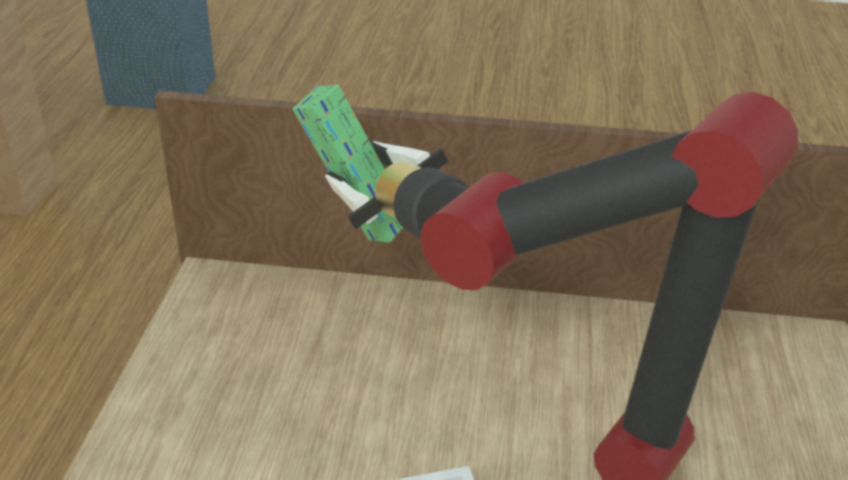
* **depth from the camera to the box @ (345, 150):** 1.10 m.
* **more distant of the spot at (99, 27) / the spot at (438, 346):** The spot at (99, 27).
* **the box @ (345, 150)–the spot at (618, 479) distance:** 0.46 m.
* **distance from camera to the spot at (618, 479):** 1.05 m.
